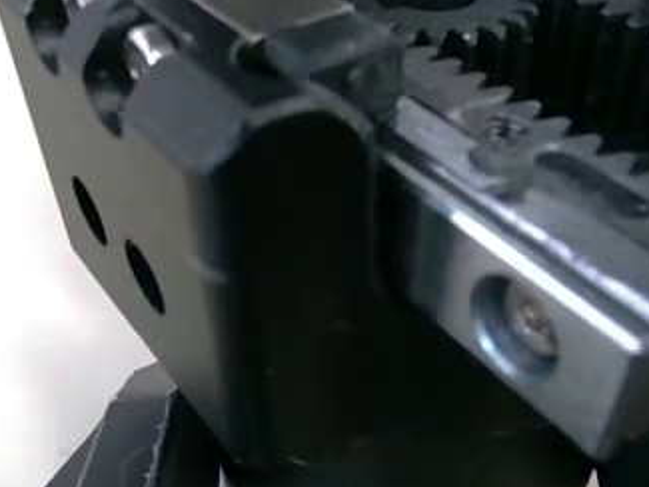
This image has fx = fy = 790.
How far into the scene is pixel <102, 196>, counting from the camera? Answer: It's about 2.6 in away.
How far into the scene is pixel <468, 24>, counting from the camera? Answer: It's about 2.5 in away.
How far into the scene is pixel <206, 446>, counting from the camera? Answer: It's about 3.2 in away.
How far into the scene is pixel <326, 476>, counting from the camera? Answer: It's about 2.9 in away.
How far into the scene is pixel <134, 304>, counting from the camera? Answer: It's about 2.6 in away.
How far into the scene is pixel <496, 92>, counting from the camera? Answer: It's about 2.2 in away.
